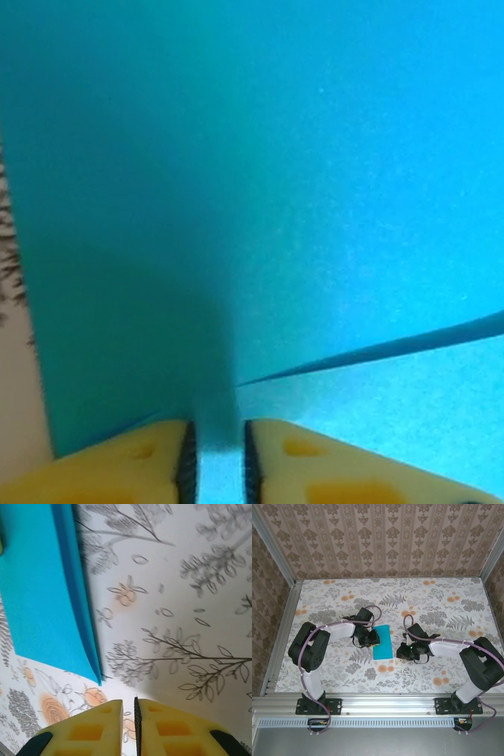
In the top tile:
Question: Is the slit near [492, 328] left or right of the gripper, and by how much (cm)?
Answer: Right by 5.8 cm.

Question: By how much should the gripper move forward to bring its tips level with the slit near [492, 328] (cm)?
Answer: 3.3 cm.

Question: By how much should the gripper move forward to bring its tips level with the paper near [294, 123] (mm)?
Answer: 9 mm.

